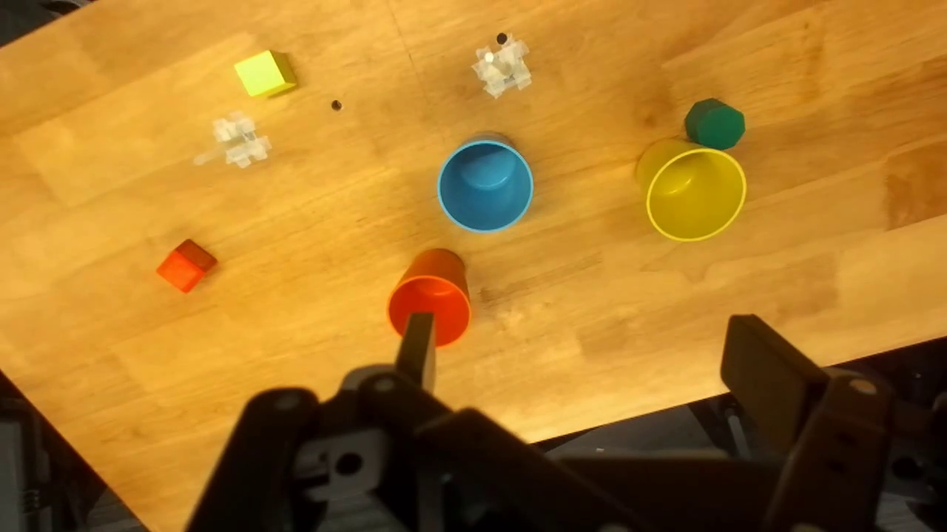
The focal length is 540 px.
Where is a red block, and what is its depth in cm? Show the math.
Location: (189, 263)
Edge pixels: (170, 282), (202, 249)
Apparent size = sqrt((202 - 170)**2 + (282 - 249)**2) = 46 px
Real size ~ 4.5 cm
Distance from the camera = focal length * real size / apparent size = 540 * 4.5 / 46 = 52.8 cm
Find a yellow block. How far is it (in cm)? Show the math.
Location: (264, 71)
Edge pixels: (243, 84), (289, 65)
Apparent size = sqrt((289 - 243)**2 + (84 - 65)**2) = 50 px
Real size ~ 4.2 cm
Distance from the camera = focal length * real size / apparent size = 540 * 4.2 / 50 = 45.4 cm
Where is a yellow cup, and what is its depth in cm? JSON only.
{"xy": [692, 179], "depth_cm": 50.8}
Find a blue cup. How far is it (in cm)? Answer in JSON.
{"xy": [484, 179], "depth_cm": 51.8}
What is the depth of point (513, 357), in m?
0.614
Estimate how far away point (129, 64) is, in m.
0.488
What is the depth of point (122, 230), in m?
0.561
